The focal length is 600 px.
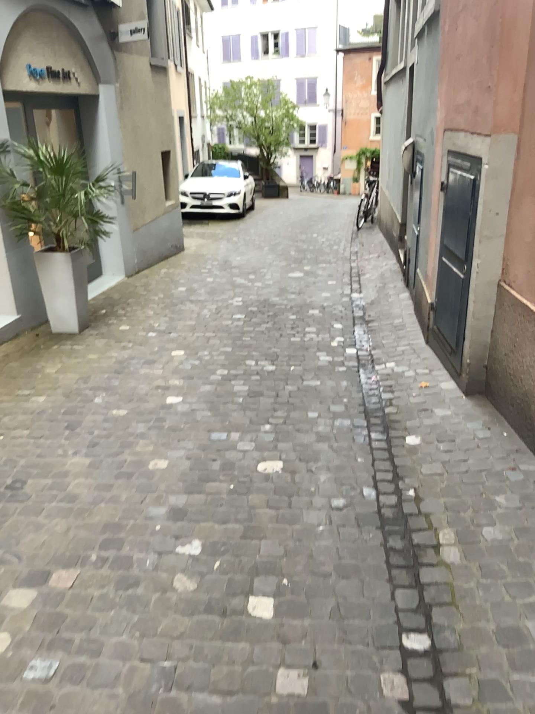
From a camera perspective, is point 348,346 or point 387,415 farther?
point 348,346

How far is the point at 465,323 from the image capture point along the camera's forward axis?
11.3 feet

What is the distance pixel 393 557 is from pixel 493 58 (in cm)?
255

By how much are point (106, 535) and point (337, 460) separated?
3.84 ft

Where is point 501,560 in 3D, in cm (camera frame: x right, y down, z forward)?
(86, 77, 218)

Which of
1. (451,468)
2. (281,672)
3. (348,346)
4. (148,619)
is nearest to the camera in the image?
(281,672)

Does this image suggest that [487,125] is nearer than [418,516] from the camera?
No

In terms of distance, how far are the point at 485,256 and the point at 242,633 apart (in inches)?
91.6

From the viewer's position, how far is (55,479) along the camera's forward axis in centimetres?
280

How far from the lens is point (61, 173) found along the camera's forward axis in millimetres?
4676

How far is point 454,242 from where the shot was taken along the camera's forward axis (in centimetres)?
371

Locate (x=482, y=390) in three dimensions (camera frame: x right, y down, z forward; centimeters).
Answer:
(127, 24, 351)

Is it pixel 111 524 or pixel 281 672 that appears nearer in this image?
pixel 281 672

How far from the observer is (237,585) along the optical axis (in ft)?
6.97

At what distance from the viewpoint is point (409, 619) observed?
1963 mm

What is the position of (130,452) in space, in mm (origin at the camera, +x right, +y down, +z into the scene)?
(-695, 526, 3057)

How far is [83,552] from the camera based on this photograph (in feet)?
7.54

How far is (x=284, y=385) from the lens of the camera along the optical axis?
12.8 feet

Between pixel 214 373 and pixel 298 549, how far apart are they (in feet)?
6.36

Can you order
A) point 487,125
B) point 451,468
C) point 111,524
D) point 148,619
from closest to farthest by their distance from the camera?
point 148,619
point 111,524
point 451,468
point 487,125

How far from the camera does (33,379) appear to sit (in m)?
4.00

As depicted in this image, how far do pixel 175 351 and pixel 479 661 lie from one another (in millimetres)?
3164

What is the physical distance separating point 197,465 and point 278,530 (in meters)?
0.65
